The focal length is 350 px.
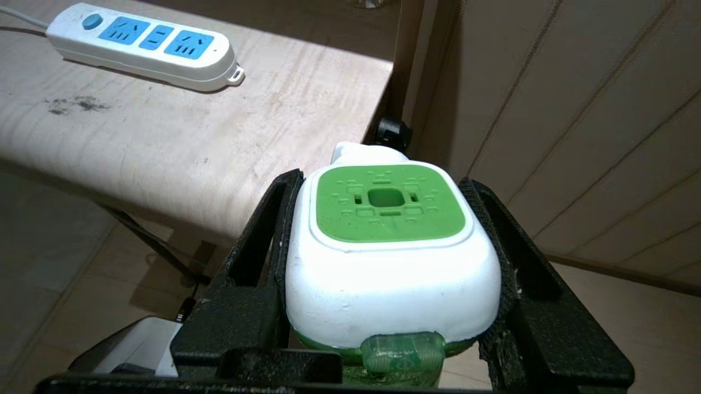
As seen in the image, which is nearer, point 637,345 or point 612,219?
point 612,219

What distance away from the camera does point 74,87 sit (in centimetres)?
31.4

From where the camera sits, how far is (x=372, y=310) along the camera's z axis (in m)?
0.075

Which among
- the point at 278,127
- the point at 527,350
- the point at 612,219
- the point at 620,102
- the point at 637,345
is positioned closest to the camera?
the point at 527,350

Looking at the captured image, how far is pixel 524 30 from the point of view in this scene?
1.461 ft

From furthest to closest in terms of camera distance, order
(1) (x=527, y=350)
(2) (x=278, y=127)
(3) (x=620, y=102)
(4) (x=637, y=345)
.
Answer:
(4) (x=637, y=345) > (3) (x=620, y=102) > (2) (x=278, y=127) > (1) (x=527, y=350)

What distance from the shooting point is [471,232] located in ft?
0.276

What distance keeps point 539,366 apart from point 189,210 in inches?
9.52

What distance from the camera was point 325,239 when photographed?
0.081 metres

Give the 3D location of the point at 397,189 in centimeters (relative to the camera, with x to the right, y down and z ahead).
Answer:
(1.2, -0.3, 9.7)

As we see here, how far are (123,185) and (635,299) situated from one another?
1.119 metres

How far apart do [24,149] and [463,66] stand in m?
0.507

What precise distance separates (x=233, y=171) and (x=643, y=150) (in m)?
0.595

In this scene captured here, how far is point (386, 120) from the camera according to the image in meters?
0.320

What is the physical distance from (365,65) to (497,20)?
23.0 cm

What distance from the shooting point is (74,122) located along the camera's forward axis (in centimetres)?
29.6

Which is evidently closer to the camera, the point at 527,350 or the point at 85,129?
the point at 527,350

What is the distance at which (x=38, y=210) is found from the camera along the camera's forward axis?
105.0 centimetres

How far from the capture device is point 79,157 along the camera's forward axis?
0.280 m

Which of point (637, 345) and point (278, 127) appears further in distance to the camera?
point (637, 345)

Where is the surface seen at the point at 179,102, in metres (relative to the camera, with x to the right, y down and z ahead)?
(-0.147, -0.082, 0.301)

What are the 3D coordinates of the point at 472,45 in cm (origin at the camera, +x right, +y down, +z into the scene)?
(16.3, -20.7, 47.7)

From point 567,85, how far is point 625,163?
0.182 meters
